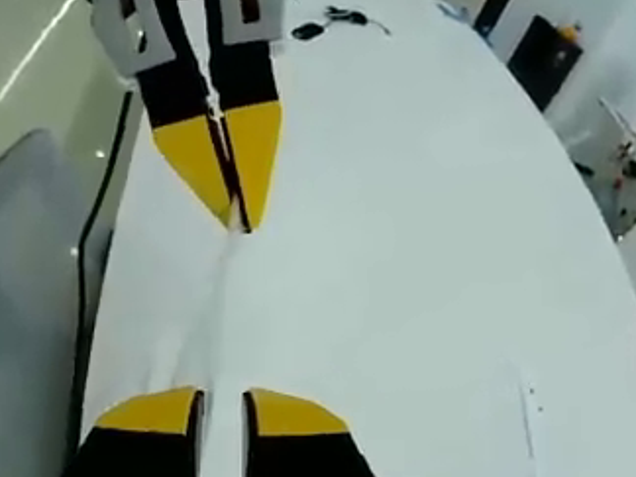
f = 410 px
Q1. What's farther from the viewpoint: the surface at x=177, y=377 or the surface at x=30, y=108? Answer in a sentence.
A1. The surface at x=30, y=108 is more distant.

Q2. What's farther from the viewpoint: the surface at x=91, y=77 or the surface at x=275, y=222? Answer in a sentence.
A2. The surface at x=91, y=77 is more distant.

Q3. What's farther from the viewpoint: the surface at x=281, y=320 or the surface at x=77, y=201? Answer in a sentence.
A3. The surface at x=281, y=320 is more distant.

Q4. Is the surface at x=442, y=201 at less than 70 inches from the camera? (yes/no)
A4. Yes.

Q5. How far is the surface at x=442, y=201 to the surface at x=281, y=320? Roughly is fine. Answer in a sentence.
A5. It's about 15 inches.

